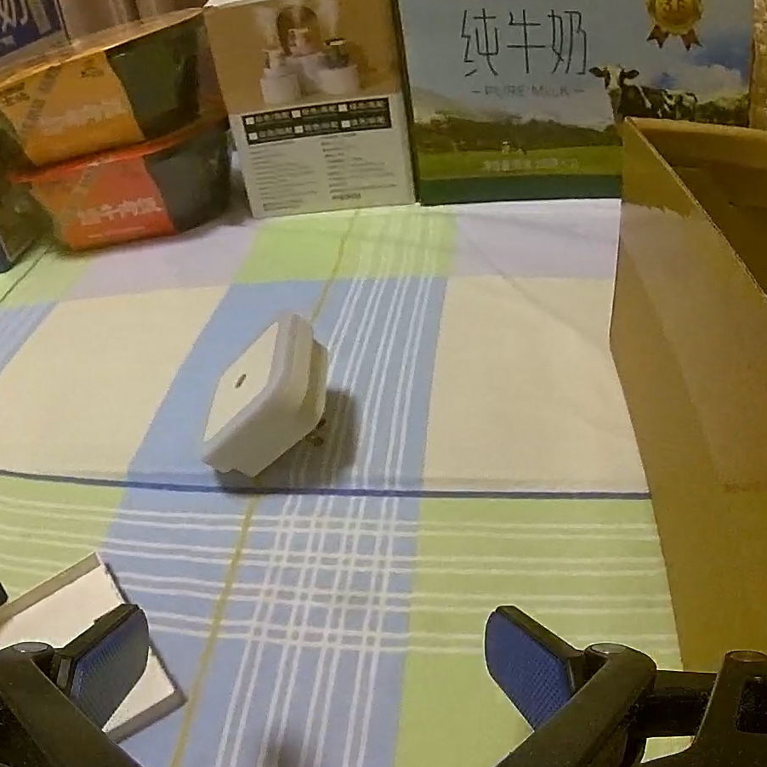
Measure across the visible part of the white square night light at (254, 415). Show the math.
Actual span ≈ 7.3 cm
Endpoints: (207, 463), (323, 347)
Apparent span = √((323 − 207)² + (463 − 347)²) = 164 px
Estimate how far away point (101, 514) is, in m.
0.295
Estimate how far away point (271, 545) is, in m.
0.267
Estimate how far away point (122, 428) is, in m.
0.335
